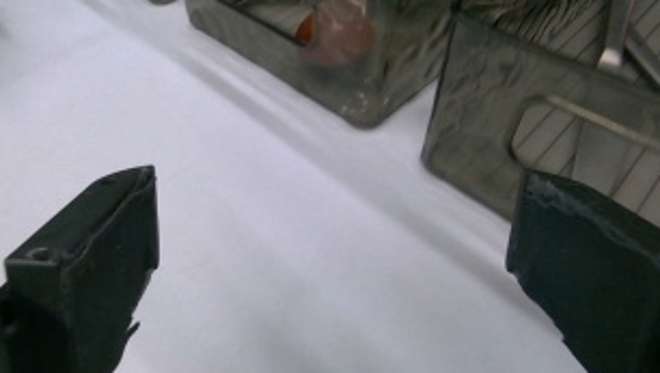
Depth estimate for the spot at pixel (76, 152), please. 8.6 inches
From where the camera stands, is the spot at pixel (622, 251) or the spot at pixel (389, 227) closer? the spot at pixel (622, 251)
What is the distance between the camera and the spot at pixel (430, 175)? 8.3 inches
In terms of distance to the camera, which is greater: the spot at pixel (385, 268) or the spot at pixel (579, 106)? the spot at pixel (385, 268)
Give me the range from the camera to the spot at pixel (303, 261). 7.2 inches
Give an estimate of the distance between the spot at pixel (385, 268) and the spot at pixel (579, 106). 3.4 inches
